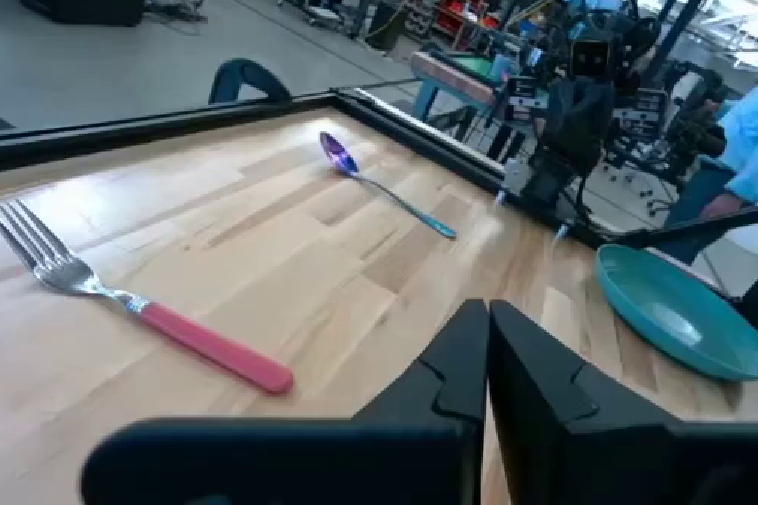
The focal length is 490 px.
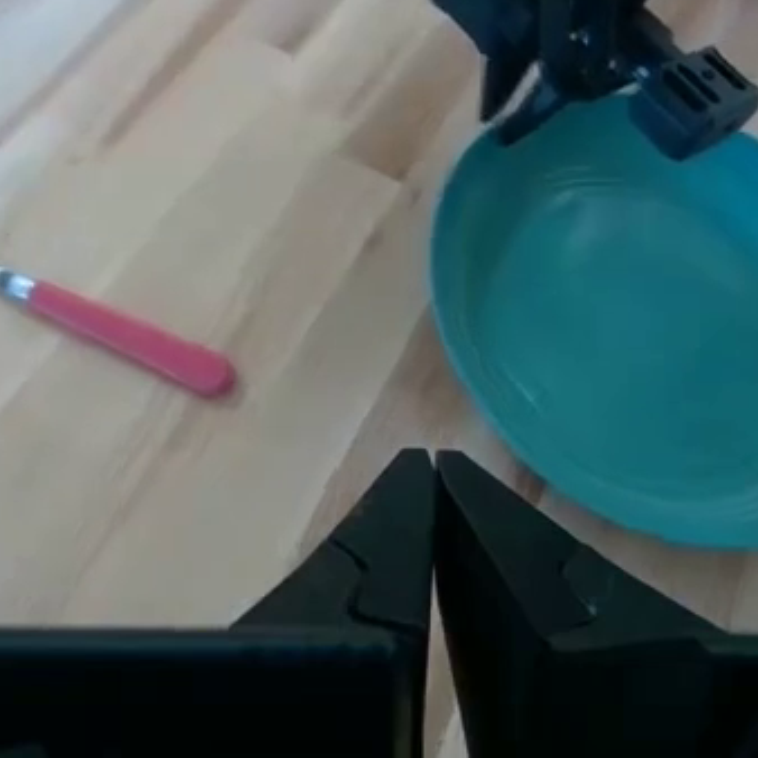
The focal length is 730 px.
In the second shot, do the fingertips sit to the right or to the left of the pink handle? right
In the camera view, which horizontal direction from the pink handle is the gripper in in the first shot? right
